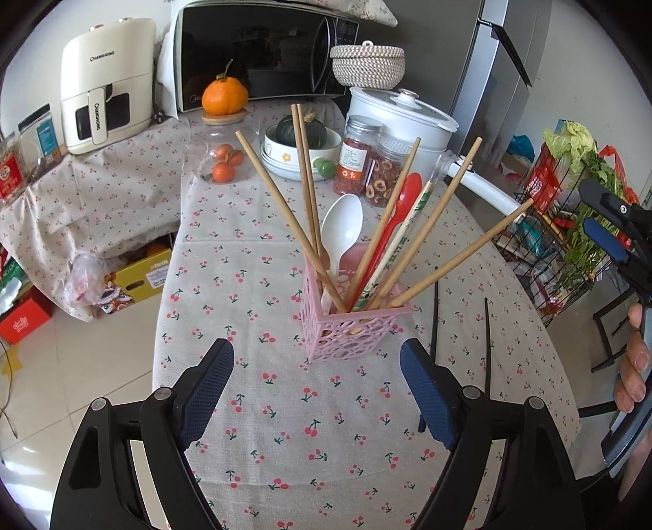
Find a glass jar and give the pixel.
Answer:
(12,171)

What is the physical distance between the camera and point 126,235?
17.91 inches

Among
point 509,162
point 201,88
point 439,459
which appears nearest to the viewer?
point 439,459

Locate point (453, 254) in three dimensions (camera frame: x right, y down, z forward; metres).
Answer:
(0.243, -0.038, 0.403)

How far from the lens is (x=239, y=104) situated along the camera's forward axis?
0.341 meters

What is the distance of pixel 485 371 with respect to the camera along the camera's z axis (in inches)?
10.35

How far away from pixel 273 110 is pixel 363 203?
37.7 centimetres

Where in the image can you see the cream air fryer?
(107, 84)

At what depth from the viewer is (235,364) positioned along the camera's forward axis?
238 mm

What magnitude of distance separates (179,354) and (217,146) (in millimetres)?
351

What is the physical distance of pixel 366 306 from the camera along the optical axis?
211 millimetres

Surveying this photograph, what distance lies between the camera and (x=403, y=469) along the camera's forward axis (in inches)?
7.26

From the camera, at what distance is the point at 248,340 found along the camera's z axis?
0.258 metres

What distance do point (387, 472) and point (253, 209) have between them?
0.405 meters

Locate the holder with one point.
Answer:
[351,326]

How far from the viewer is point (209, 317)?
0.266 meters

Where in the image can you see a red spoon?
(401,216)

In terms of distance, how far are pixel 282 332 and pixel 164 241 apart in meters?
0.501

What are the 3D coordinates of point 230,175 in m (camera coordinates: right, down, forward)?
(-0.165, -0.187, 0.420)

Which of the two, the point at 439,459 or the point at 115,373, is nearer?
the point at 439,459

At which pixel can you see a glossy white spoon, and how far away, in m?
(342,228), 0.211 m

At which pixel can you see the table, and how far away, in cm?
(285,428), 20.4 cm

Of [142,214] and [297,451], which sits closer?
[297,451]
